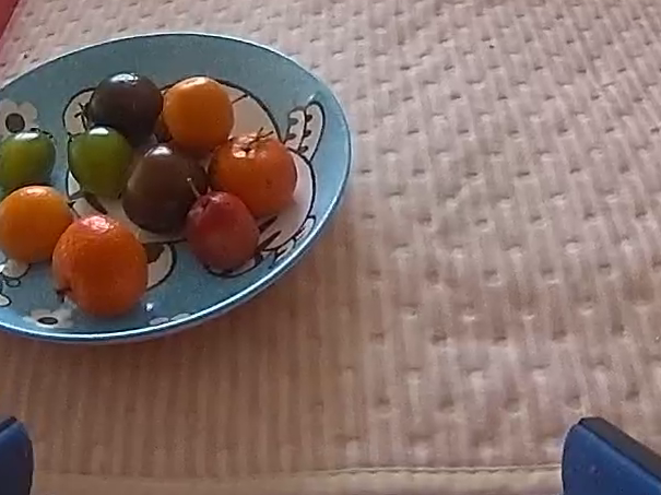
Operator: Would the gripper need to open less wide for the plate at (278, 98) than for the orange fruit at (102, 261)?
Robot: no
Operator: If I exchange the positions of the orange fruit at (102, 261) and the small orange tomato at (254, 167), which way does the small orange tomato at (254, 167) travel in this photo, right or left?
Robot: left
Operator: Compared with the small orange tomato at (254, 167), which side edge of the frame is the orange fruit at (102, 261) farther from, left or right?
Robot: right
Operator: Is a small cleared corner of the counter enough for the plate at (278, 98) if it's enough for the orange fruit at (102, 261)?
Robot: no
